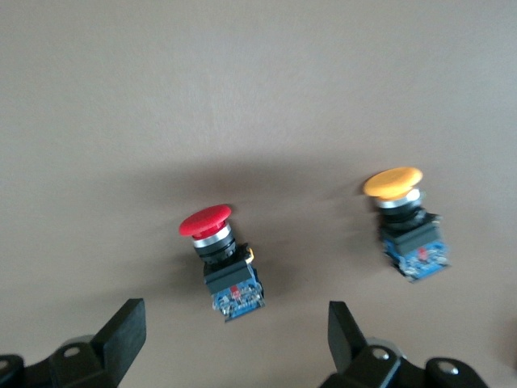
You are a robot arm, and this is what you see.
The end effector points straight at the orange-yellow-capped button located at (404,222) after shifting 0.115 metres right and 0.033 metres up.
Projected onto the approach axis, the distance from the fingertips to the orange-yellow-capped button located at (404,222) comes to 0.064 metres.
